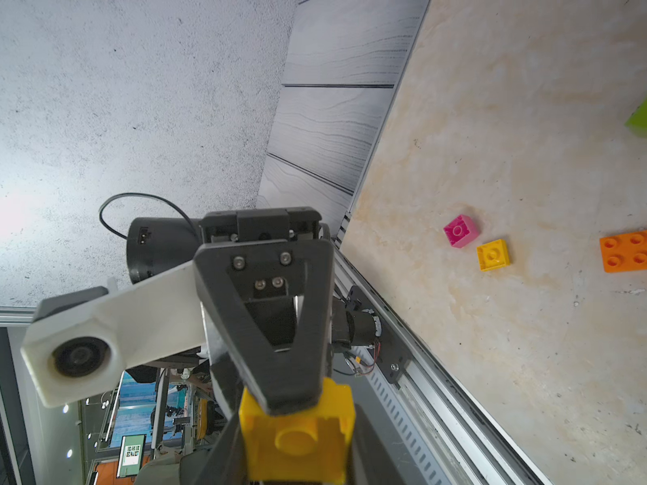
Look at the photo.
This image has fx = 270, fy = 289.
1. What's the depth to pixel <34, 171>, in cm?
44.6 centimeters.
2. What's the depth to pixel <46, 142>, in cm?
43.9 centimeters.
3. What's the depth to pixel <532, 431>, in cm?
31.3 centimeters.
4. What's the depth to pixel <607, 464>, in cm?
26.4 centimeters.
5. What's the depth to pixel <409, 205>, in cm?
51.6 centimeters.
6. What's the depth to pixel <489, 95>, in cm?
41.6 centimeters.
